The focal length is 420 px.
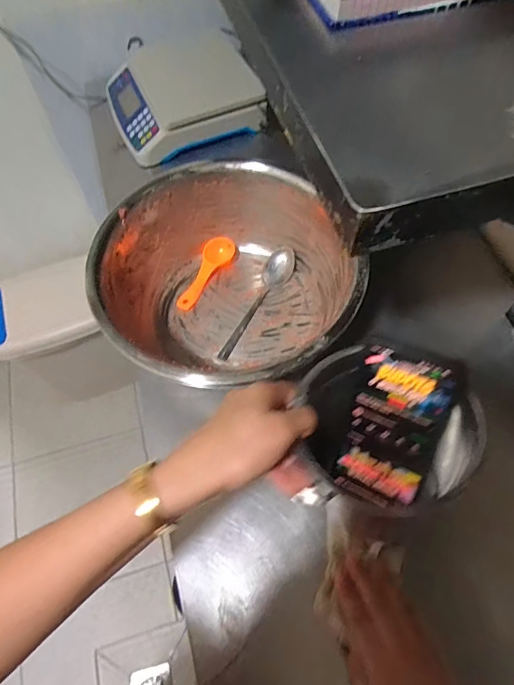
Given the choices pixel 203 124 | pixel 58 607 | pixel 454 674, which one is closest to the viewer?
pixel 58 607

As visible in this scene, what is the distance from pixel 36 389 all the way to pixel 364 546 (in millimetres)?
1290

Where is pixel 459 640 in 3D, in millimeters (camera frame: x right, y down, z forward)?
(186, 274, 390)

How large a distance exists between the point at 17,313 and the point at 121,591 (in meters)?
0.76

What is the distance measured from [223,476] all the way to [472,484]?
12.53 inches

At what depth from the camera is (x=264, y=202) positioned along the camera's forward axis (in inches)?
21.66

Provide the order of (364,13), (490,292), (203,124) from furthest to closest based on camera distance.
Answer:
(203,124), (490,292), (364,13)

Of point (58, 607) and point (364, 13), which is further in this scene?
point (364, 13)

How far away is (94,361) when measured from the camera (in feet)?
4.68

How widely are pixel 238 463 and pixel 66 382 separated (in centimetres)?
131.4

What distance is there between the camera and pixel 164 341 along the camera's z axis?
0.54m

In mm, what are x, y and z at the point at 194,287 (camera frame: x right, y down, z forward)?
(-83, -73, 561)

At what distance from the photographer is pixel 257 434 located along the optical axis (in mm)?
273

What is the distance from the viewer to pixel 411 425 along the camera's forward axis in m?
0.34

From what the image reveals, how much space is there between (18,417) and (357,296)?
1312 mm

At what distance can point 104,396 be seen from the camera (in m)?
1.46

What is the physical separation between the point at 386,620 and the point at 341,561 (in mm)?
59

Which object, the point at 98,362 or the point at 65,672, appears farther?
the point at 98,362

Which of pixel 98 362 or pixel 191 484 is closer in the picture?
pixel 191 484

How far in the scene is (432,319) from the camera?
57.2cm

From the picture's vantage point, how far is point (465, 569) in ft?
1.37

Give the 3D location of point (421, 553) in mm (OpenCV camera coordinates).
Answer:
(161, 206, 414)

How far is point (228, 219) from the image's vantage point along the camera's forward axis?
0.56 meters
